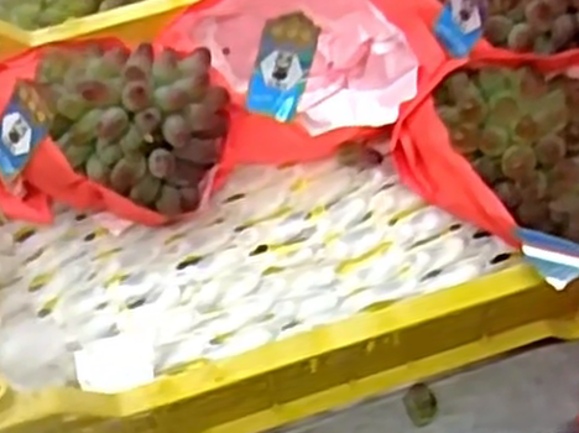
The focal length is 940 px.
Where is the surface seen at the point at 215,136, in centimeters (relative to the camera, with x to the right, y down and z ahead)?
(-4.5, -4.9, 58.2)

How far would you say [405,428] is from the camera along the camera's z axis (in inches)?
22.54

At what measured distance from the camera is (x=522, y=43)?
58.3 centimetres

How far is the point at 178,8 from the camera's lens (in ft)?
2.10

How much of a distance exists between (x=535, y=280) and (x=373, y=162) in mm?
155

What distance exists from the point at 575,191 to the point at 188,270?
23.5 centimetres

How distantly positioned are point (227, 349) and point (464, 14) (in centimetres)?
25.3

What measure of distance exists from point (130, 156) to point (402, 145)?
0.566ft

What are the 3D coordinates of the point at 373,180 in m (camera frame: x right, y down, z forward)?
(0.055, -0.024, 0.620)

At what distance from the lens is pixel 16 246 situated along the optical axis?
0.60 metres

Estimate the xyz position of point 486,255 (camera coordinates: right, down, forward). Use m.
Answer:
(0.121, 0.024, 0.580)

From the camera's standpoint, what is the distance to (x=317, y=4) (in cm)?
67.2

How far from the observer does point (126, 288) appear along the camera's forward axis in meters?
0.58

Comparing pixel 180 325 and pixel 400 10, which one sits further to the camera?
pixel 400 10

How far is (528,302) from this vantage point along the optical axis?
572 mm

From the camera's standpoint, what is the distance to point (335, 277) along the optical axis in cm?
58.1

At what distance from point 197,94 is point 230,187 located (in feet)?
0.27

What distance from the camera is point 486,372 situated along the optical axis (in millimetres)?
596

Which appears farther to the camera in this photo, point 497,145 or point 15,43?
point 15,43

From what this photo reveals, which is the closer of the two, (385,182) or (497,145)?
(497,145)

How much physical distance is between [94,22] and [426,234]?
26.4cm
